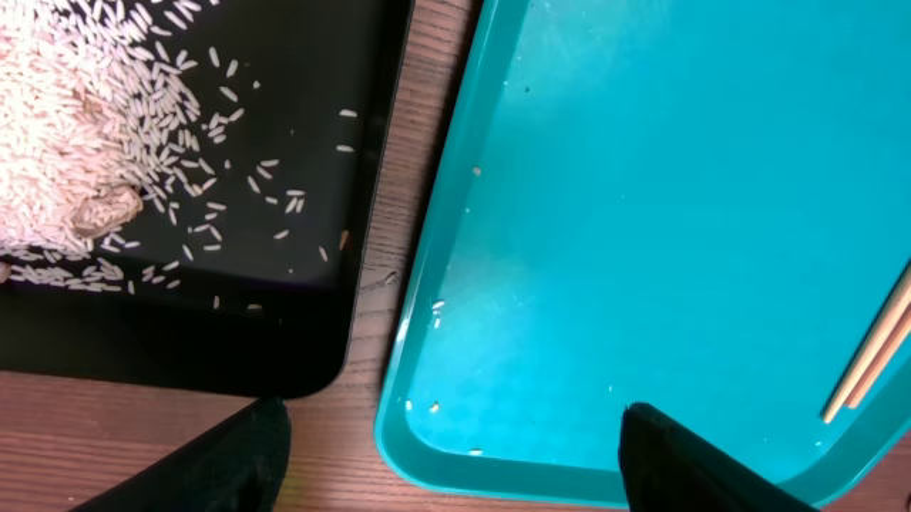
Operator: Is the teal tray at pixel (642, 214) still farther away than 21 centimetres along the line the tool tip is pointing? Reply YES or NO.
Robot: NO
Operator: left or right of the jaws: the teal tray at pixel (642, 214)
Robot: For the teal tray at pixel (642, 214), it's right.
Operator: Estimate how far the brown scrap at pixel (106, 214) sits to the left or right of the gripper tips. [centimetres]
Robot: Should be 13.5 centimetres to the left.
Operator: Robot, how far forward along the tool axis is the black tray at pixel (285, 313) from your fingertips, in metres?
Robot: 0.104 metres in the pointing direction.
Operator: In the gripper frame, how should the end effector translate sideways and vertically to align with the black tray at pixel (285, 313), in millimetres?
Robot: Shift 76 millimetres to the left and 42 millimetres down.
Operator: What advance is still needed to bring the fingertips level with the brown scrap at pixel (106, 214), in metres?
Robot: Something like 0.095 metres.
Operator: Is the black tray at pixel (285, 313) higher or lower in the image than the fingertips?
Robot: In the image, the black tray at pixel (285, 313) appears higher than the fingertips.
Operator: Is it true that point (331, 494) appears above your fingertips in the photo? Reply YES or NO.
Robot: NO.
